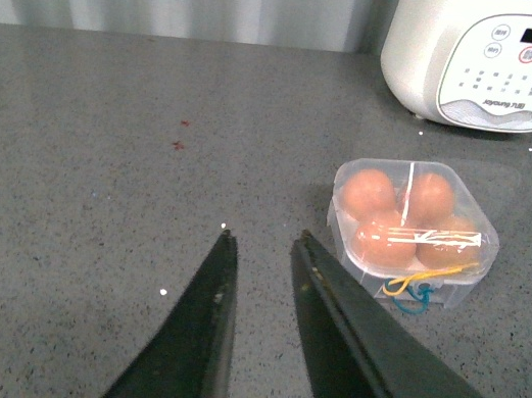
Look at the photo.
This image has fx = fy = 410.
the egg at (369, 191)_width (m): 0.04
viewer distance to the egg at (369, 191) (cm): 31
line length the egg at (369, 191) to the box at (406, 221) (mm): 37
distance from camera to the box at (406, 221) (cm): 28
